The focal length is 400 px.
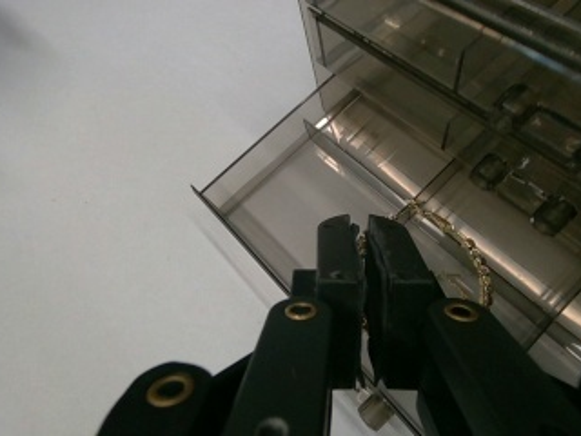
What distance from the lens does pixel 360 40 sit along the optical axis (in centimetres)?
15.4

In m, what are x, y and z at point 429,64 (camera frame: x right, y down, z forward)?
(0.047, -0.052, 0.131)

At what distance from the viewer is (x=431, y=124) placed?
153 millimetres

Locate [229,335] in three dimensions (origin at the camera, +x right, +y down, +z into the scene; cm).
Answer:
(-2.8, 5.5, 18.8)

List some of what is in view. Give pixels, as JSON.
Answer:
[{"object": "thin gold chain", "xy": [485, 282]}]

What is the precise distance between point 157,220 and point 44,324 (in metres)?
0.077

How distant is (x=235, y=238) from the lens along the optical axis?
0.684 feet

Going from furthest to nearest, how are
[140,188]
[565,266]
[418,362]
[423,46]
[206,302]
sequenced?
[140,188], [206,302], [565,266], [423,46], [418,362]

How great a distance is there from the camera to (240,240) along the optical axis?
20.5 cm

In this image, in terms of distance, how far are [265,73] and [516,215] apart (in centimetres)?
16.9

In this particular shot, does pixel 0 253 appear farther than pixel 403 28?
Yes

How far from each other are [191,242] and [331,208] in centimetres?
7.6

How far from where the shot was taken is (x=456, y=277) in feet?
0.566

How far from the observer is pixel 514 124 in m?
0.105

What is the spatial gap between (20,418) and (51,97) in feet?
0.689

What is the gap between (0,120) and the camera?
11.53 inches

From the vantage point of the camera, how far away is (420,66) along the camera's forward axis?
136 millimetres

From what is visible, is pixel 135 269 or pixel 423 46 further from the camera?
pixel 135 269
